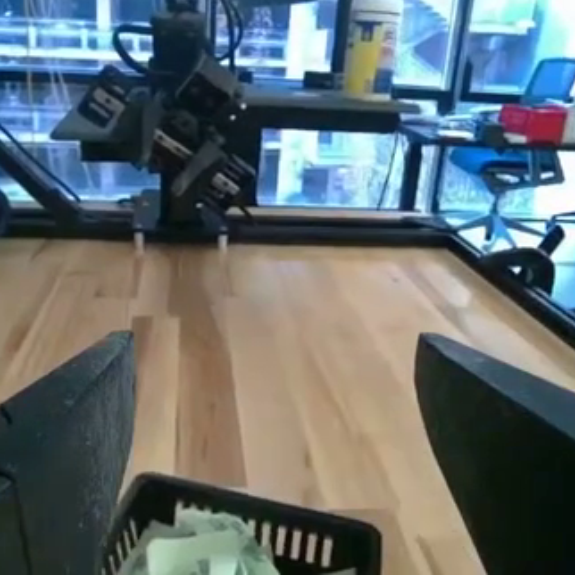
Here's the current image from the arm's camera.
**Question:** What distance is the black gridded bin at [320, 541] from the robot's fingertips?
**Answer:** Something like 182 mm.

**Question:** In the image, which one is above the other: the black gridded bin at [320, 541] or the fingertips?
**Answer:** In the image, the fingertips are above the black gridded bin at [320, 541].

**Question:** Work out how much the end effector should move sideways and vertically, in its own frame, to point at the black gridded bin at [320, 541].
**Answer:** Move the gripper 29 mm to the right and 151 mm down.

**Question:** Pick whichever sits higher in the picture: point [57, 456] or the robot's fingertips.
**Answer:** In the picture, the robot's fingertips appear higher than point [57, 456].

